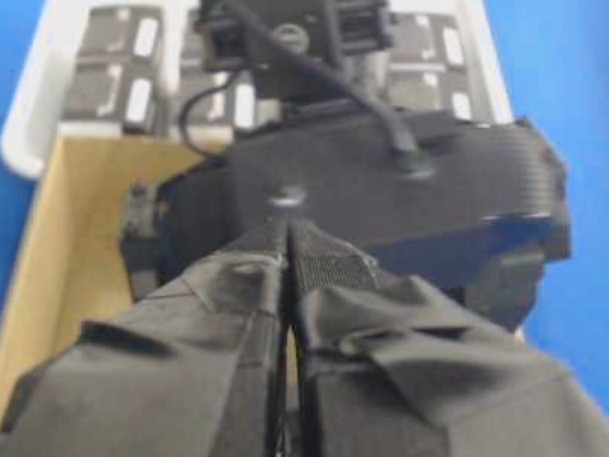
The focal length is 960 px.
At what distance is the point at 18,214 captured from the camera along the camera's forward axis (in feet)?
1.693

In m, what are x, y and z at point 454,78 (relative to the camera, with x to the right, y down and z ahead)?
(0.086, -0.086, 0.546)

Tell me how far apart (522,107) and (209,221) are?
0.393 m

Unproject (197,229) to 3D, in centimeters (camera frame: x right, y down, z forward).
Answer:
(-2.9, 0.0, 26.2)

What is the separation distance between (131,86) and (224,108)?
0.055 m

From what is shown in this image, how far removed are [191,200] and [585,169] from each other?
36.4 centimetres

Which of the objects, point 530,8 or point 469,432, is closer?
point 469,432

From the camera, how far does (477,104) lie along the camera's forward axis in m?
0.544

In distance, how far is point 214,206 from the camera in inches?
10.10

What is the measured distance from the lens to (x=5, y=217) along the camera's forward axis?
51.3cm

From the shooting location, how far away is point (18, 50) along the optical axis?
0.619 metres

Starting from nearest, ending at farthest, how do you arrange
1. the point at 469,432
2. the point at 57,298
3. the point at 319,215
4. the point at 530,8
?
the point at 469,432
the point at 319,215
the point at 57,298
the point at 530,8

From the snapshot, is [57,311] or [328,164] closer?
[328,164]

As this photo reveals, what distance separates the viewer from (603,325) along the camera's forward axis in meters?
0.488

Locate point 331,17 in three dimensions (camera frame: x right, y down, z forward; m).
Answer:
(0.008, -0.062, 0.278)

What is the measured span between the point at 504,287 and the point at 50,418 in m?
0.202

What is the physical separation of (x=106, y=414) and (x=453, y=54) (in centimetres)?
52.3

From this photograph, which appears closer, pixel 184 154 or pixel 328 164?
pixel 328 164

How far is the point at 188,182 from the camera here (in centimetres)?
26.6

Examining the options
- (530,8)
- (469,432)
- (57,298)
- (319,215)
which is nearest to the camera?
(469,432)

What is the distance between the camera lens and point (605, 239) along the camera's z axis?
52.9 centimetres

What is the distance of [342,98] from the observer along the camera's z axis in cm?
26.4

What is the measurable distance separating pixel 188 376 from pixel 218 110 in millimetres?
444
